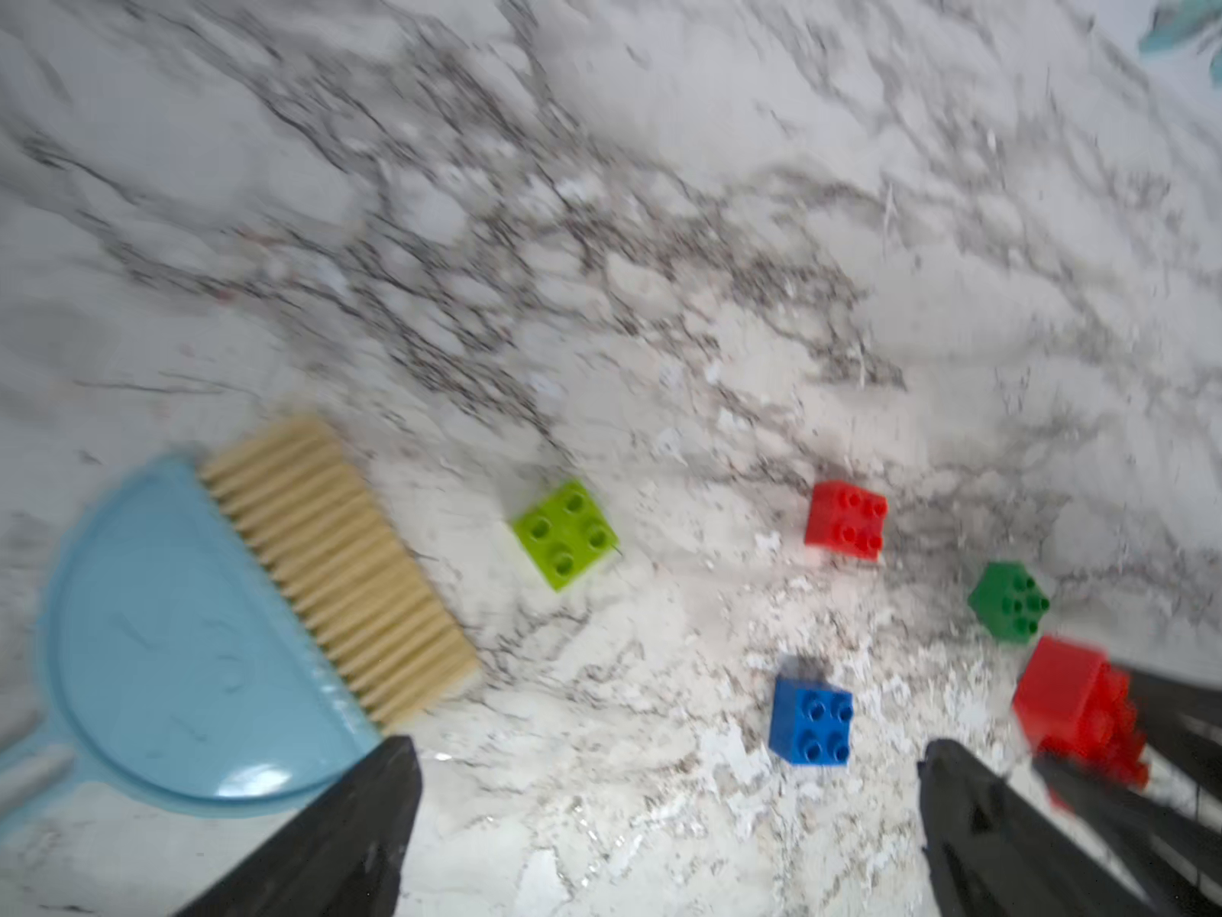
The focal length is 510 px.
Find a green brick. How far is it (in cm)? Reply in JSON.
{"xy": [564, 533], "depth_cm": 20.6}
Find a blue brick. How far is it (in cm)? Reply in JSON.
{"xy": [809, 711], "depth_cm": 23.8}
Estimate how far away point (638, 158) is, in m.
0.246
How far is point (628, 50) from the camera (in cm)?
24.8
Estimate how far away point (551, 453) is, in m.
0.221
